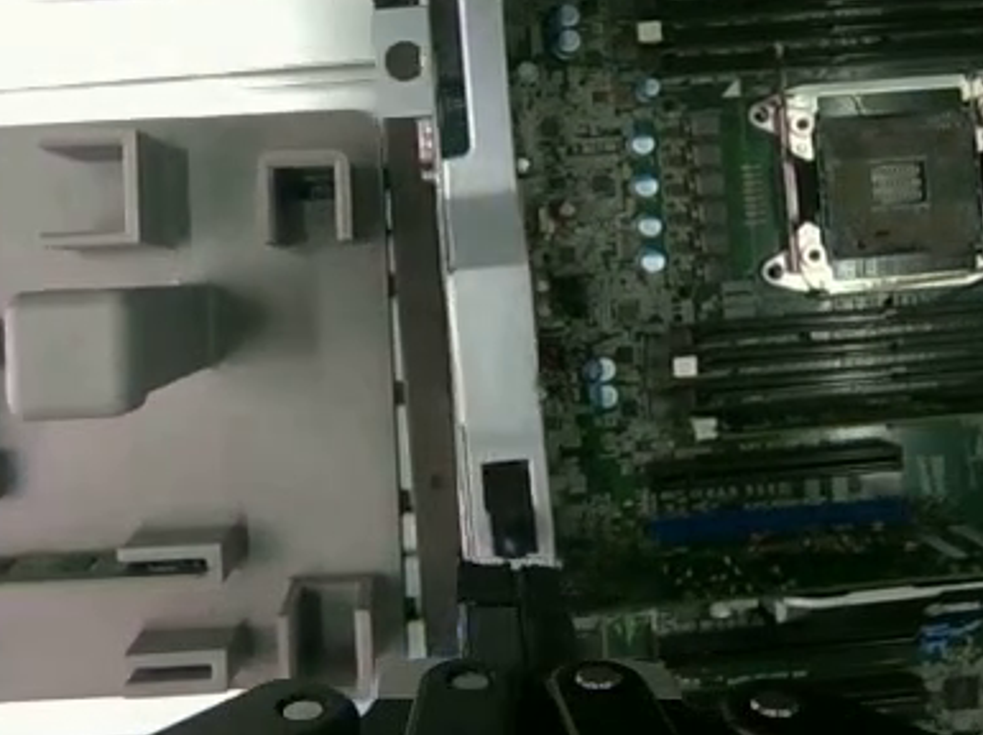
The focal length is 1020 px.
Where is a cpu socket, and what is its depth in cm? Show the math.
Location: (897, 207)
Endpoints: (878, 82), (894, 288)
Apparent size = √((894 - 878)² + (288 - 82)²) = 207 px
Physical size ≈ 7.4 cm
Distance = focal length · physical size / apparent size = 1020 · 7.4 / 207 = 36.5 cm
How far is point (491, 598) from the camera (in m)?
0.152
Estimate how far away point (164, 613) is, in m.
0.363
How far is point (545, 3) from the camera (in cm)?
36.3
